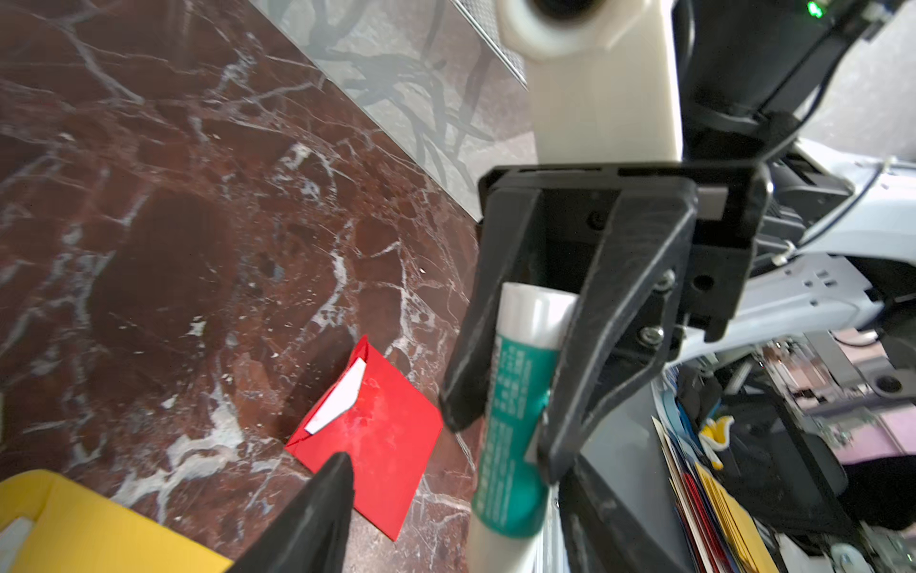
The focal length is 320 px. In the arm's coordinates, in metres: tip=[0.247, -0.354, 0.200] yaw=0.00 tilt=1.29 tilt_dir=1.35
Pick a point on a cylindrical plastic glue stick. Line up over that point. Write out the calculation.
Cylindrical plastic glue stick: at (536, 309)
Spot straight below the gripper: (456, 467)
Offset right in the image ≈ -0.005 m, ignoring height (the point only appears right of the landing spot because of the viewpoint)
Offset up in the image ≈ 0.028 m
Image right, in the arm's axes = (cos(yaw), sin(yaw)) = (cos(0.00), sin(0.00)) = (1.000, 0.000)
Image up, in the arm's axes = (-sin(yaw), cos(yaw)) = (0.000, 1.000)
Move = offset right * image right + offset up * image up = -0.005 * (1.000, 0.000) + 0.028 * (0.000, 1.000) = (-0.005, 0.028) m
New position = tip + move = (0.247, -0.354) + (-0.005, 0.028) = (0.242, -0.326) m
Distance to move = sqrt((-0.005)^2 + 0.028^2) = 0.028 m
Already lined up (within 0.02 m)? 0.028 >= 0.02, so no
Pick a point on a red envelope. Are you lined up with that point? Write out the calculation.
Red envelope: at (373, 419)
Spot straight below the gripper: (456, 467)
Offset right in the image ≈ 0.052 m, ignoring height (the point only appears left of the landing spot because of the viewpoint)
Offset up in the image ≈ 0.083 m
Image right, in the arm's axes = (cos(yaw), sin(yaw)) = (cos(0.00), sin(0.00)) = (1.000, 0.000)
Image up, in the arm's axes = (-sin(yaw), cos(yaw)) = (0.000, 1.000)
Move = offset right * image right + offset up * image up = 0.052 * (1.000, 0.000) + 0.083 * (0.000, 1.000) = (0.052, 0.083) m
New position = tip + move = (0.247, -0.354) + (0.052, 0.083) = (0.299, -0.271) m
Distance to move = sqrt(0.052^2 + 0.083^2) = 0.098 m
Lined up (within 0.02 m)? 0.098 >= 0.02, so no
